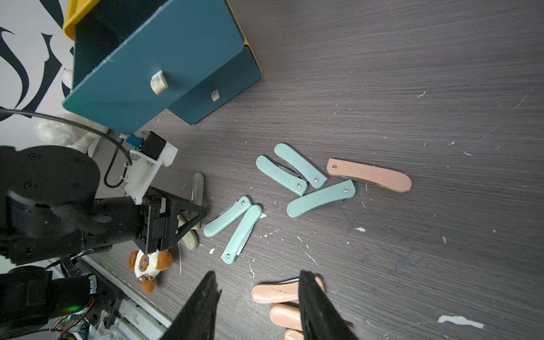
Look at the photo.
For this frame, decide whether the end effector is aligned with the teal knife at [254, 213] to within 0.04 meters. (yes/no)
no
how far forward must the claw go to be level with the small brown-and-white toy
Report lengths in m.
Approximately 0.162 meters.
The gripper needs to line up with the small brown-and-white toy; what side-to-side move does that take? Report lengths in m.
Estimate: 0.200 meters left.
Is the teal knife at [254, 213] still farther away than 0.1 meters along the line the tool tip is pointing? (yes/no)
yes
